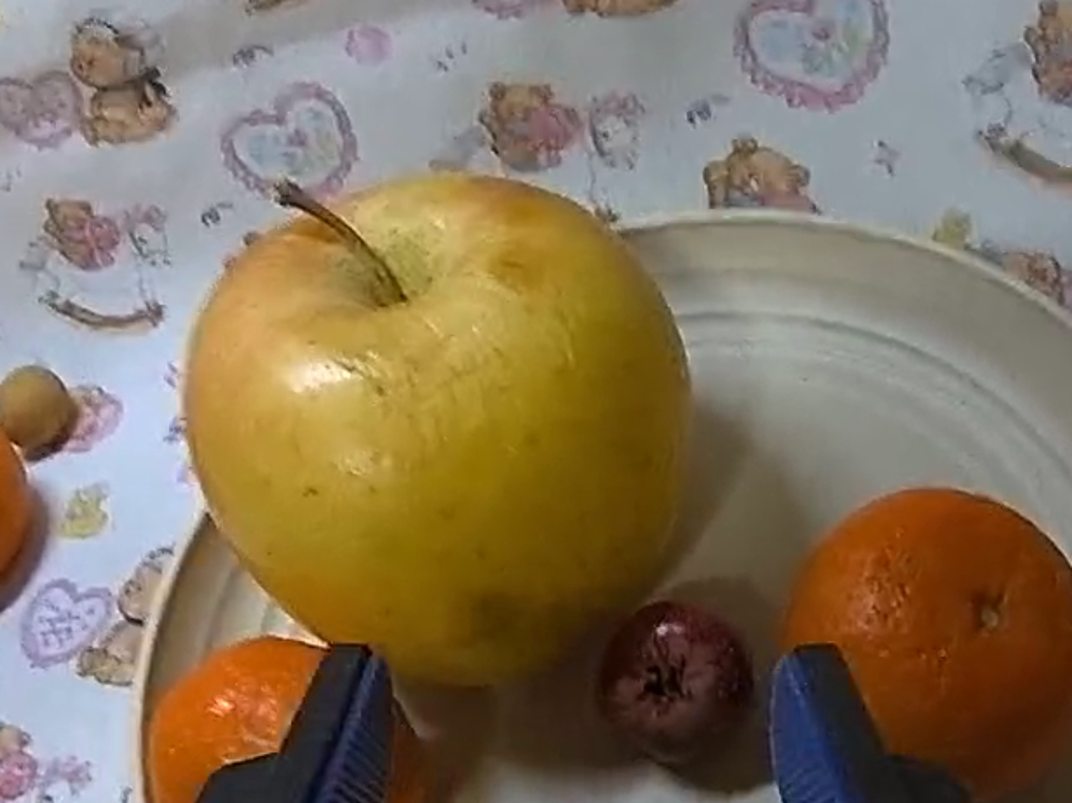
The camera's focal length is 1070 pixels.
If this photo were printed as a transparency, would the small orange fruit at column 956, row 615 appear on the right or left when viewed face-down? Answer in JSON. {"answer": "left"}
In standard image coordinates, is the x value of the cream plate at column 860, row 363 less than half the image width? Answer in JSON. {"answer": "no"}
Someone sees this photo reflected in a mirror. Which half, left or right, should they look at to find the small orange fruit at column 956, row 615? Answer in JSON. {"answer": "left"}
